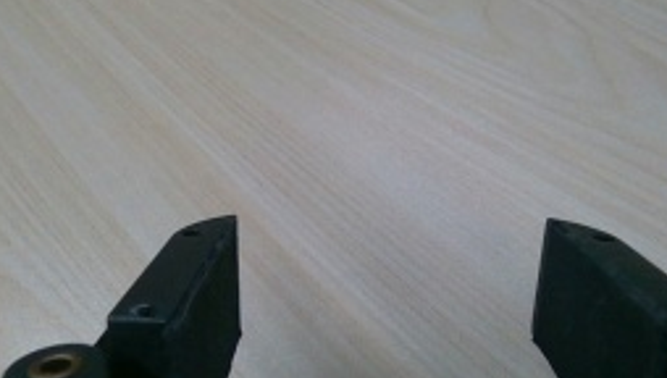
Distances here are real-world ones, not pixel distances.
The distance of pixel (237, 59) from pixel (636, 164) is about 12.8 centimetres.
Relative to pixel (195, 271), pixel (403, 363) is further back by 4.8 centimetres.
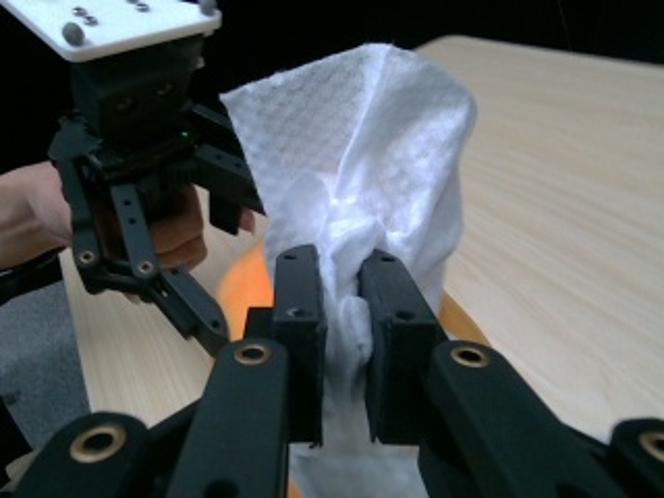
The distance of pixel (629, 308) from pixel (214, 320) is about 24.0 centimetres.
